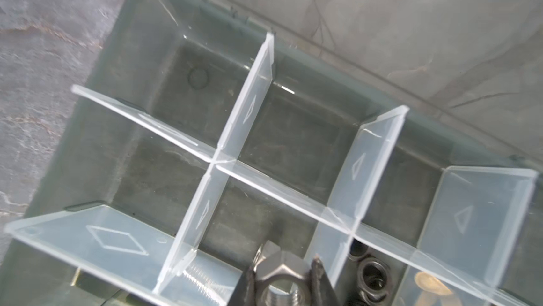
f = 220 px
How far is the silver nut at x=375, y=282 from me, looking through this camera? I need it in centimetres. roughly 14.9 cm
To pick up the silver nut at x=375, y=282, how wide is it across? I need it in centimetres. roughly 2.4 cm
